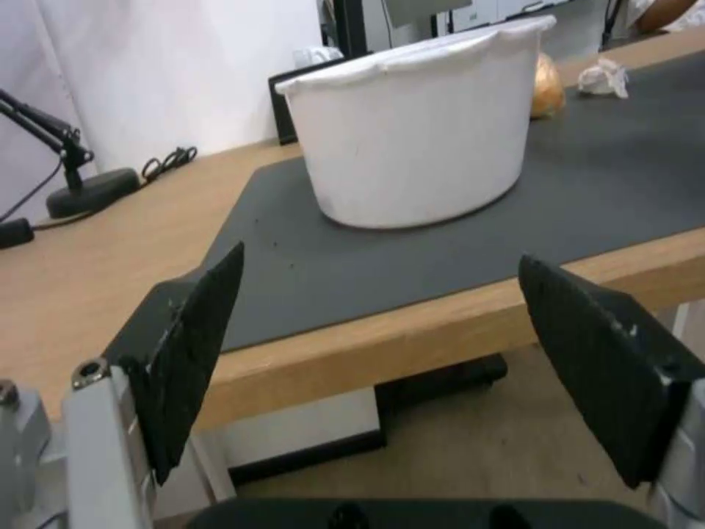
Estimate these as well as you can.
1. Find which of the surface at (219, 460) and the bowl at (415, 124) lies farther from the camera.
the surface at (219, 460)
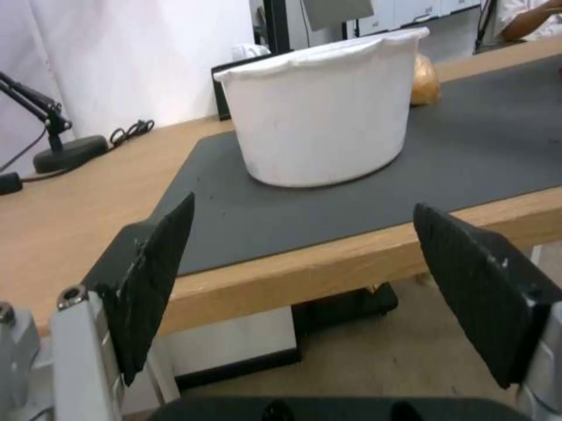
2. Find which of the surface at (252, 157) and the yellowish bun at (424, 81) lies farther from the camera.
the yellowish bun at (424, 81)
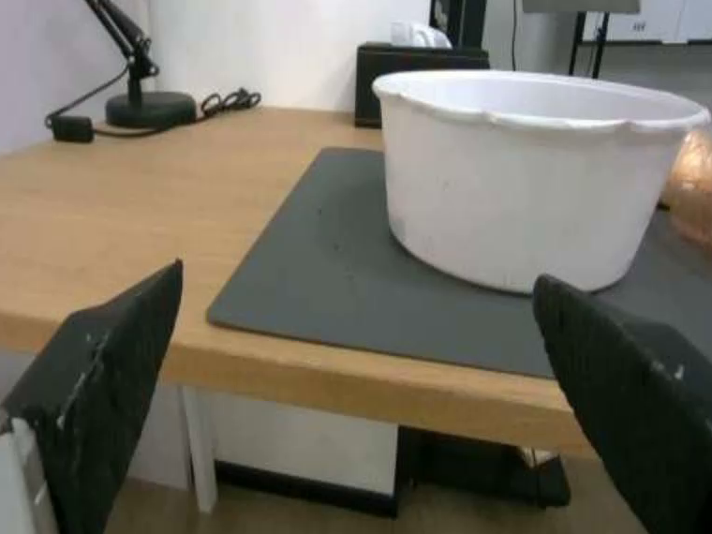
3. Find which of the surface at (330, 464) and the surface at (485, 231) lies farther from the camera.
the surface at (330, 464)
